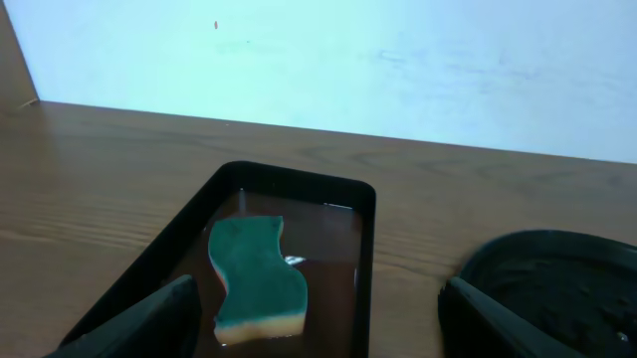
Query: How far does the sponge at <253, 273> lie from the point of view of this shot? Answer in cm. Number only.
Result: 27
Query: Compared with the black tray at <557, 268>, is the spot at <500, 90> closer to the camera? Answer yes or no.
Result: No.
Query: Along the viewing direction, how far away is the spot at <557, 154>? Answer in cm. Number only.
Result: 62
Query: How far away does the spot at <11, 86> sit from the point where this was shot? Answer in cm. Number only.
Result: 57
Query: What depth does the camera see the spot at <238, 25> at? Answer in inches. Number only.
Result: 21
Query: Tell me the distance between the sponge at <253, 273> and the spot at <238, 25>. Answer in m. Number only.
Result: 0.43
